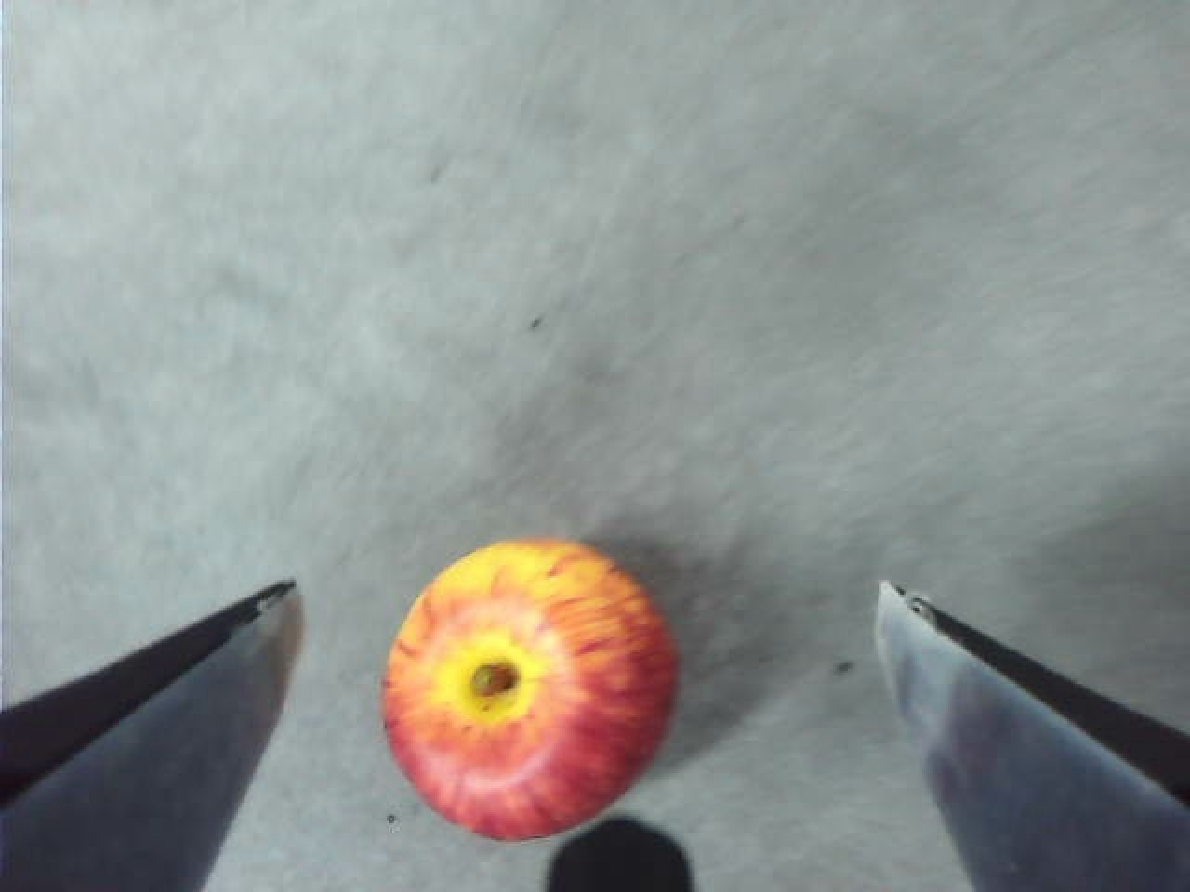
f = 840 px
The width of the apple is seven centimetres.
